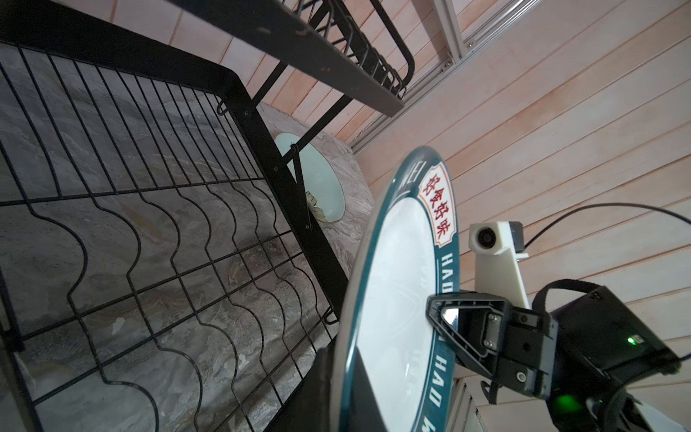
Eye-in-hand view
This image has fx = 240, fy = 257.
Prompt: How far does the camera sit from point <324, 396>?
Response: Approx. 69 mm

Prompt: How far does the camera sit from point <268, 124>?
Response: Approx. 504 mm

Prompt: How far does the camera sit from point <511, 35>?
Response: Approx. 610 mm

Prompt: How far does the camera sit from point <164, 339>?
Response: Approx. 222 mm

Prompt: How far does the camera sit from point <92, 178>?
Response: Approx. 233 mm

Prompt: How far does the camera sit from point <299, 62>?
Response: Approx. 116 mm

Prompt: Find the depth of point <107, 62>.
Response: Approx. 268 mm

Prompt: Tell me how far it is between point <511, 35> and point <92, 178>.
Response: Approx. 870 mm

